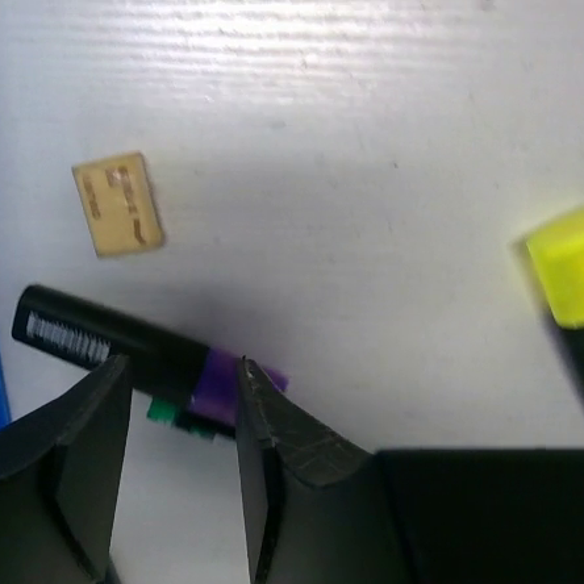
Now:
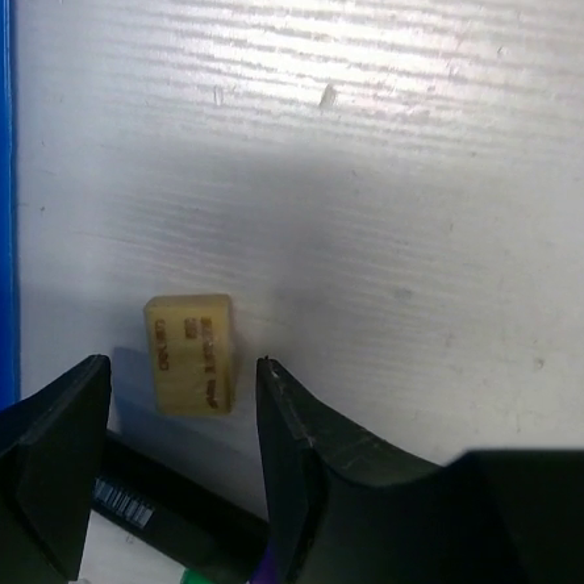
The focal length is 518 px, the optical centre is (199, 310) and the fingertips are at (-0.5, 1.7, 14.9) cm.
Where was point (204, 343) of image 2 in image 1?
[124, 188]
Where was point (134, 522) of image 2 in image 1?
[95, 357]
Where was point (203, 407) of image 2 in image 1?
[133, 245]
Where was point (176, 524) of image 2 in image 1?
[128, 346]
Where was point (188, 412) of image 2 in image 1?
[122, 252]
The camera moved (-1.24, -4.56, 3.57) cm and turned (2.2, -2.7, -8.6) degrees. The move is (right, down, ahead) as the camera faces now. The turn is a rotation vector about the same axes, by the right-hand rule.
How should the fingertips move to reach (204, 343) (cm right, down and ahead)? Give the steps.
Same point in image 1: (124, 188)
Lens distortion: small
With the camera's turn undone = (124, 188) rotated by (-2.2, 2.7, 8.6) degrees = (167, 201)
Disparity in y = 201 − 343 = -142 px
Pixels from centre = 201 − 310 = -109 px
Depth = (focal length × move down − pixels from centre × move ahead) ÷ disparity = (518 × (-4.56) − (-109) × 3.57) ÷ (-142) = (-2362.08 − (-389.13)) ÷ (-142) = -1972.95 ÷ (-142) = 13.9 cm
Right of the camera = (x − centre x) × depth ÷ focal length = (204 − 199) × 13.9 ÷ 518 = 0.1 cm
Down from the camera = (y − centre y) × depth ÷ focal length = (343 − 310) × 13.9 ÷ 518 = 0.9 cm
From the fingertips = (right, down, depth) − fingertips = (0.1, 0.9, 13.9) − (-0.5, 1.7, 14.9) = (0.6, -0.8, -1.0) cm
Would closing now pinch that exact spot? maybe
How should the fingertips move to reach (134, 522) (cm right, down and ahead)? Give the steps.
Same point in image 1: (95, 357)
Lens distortion: small
With the camera's turn undone = (95, 357) rotated by (-2.2, 2.7, 8.6) degrees = (112, 362)
Disparity in y = 362 − 522 = -160 px
Pixels from centre = 362 − 310 = 52 px
Depth = (focal length × move down − pixels from centre × move ahead) ÷ disparity = (518 × (-4.56) − 52 × 3.57) ÷ (-160) = (-2362.08 − 185.64) ÷ (-160) = -2547.72 ÷ (-160) = 15.9 cm
Right of the camera = (x − centre x) × depth ÷ focal length = (134 − 199) × 15.9 ÷ 518 = -2.0 cm
Down from the camera = (y − centre y) × depth ÷ focal length = (522 − 310) × 15.9 ÷ 518 = 6.5 cm
From the fingertips = (right, down, depth) − fingertips = (-2.0, 6.5, 15.9) − (-0.5, 1.7, 14.9) = (-1.5, 4.8, 1.0) cm
Would closing now pinch that exact spot? no
